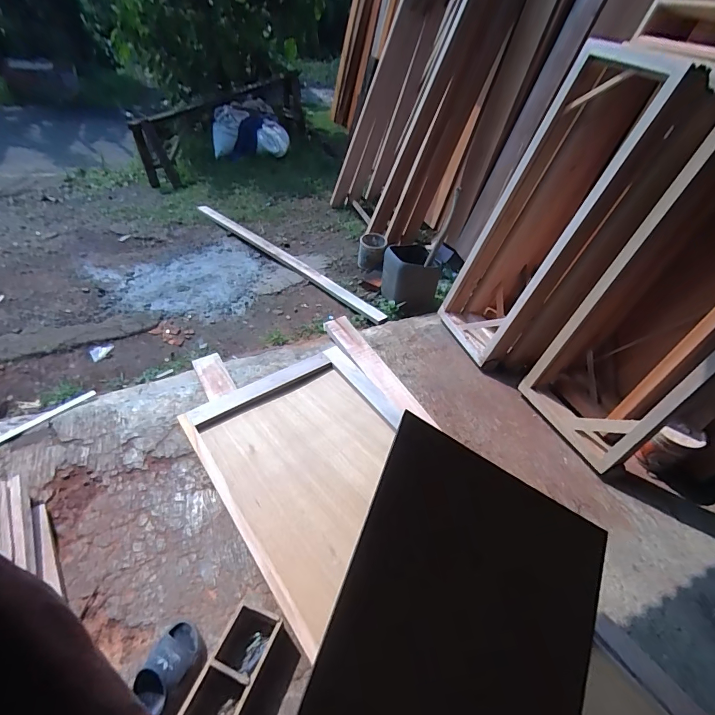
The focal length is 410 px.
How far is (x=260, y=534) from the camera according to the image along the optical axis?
50.93 inches

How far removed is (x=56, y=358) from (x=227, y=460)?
3.596 ft

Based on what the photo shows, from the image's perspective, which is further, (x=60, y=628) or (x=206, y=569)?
(x=206, y=569)

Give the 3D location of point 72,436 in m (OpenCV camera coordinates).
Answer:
(-1.065, 0.295, 1.517)

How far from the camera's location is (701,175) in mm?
1308

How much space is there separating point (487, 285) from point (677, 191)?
3.017 feet

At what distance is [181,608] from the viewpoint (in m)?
1.17

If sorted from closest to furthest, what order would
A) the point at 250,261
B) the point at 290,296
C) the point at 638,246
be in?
the point at 638,246 → the point at 290,296 → the point at 250,261

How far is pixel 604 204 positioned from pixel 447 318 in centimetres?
86.8

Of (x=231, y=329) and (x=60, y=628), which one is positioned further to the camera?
(x=231, y=329)

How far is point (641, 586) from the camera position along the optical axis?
129.1 cm

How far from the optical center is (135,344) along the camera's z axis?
2.00m

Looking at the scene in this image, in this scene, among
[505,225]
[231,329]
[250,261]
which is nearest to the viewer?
[505,225]

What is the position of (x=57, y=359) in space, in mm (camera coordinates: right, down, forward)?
(-1400, 8, 1894)

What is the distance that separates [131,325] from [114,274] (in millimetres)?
619

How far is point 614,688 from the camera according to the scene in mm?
1034

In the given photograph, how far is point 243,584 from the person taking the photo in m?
1.21

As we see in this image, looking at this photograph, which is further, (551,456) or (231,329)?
(231,329)

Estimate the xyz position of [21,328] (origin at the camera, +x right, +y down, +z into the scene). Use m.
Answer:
(-1.708, -0.146, 2.064)

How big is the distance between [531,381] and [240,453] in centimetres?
128.1

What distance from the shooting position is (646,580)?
1.31 meters

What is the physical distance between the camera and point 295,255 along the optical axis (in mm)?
2842

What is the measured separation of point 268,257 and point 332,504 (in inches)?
75.56
